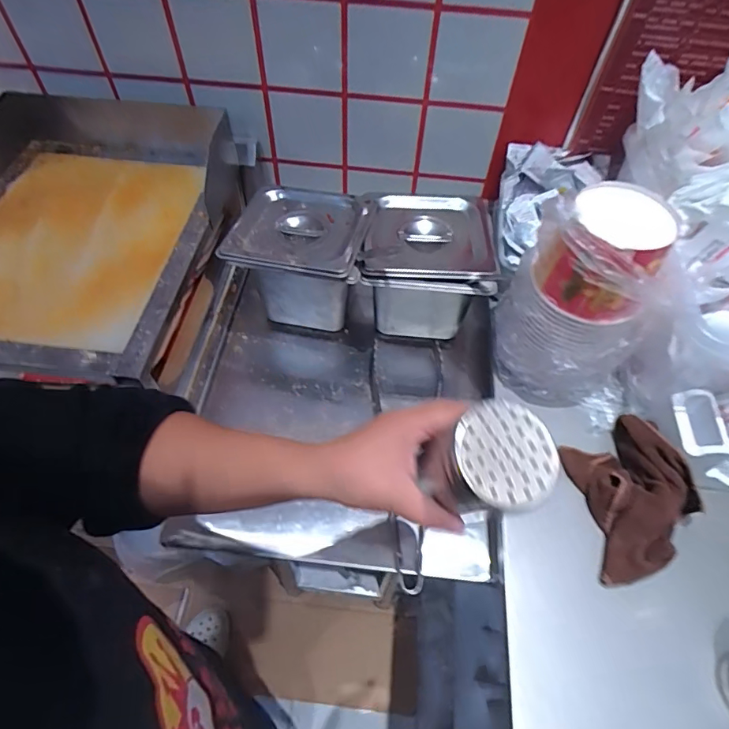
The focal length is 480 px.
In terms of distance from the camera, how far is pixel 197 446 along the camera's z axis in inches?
14.01

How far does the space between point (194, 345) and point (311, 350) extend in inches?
6.66

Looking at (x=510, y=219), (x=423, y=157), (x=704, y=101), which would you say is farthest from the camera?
(x=423, y=157)

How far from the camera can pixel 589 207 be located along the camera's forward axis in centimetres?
45.9

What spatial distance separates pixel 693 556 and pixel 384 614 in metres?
0.868

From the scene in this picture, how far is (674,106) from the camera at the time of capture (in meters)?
0.568

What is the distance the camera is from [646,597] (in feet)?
1.655

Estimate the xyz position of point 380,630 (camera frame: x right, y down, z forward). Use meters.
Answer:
(0.040, 0.662, 1.196)

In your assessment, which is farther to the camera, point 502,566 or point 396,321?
point 396,321

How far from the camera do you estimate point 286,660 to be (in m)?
1.164

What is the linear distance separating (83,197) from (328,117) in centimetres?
39.2

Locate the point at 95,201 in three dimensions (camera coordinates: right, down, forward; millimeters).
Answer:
(-402, -244, 721)

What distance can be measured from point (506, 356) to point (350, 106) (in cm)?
44.0

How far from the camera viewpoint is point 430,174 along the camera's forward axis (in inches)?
31.45

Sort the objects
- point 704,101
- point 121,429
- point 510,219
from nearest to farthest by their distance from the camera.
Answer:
point 121,429 < point 704,101 < point 510,219

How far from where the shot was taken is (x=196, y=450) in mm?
354

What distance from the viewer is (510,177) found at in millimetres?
694

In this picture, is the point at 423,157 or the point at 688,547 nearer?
the point at 688,547

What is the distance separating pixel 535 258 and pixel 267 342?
394 mm

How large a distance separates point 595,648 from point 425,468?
0.354m

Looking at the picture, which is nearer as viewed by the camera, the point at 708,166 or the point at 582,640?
the point at 582,640

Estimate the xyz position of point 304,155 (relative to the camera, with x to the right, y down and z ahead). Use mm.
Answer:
(-104, -360, 829)

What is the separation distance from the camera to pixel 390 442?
13.06 inches
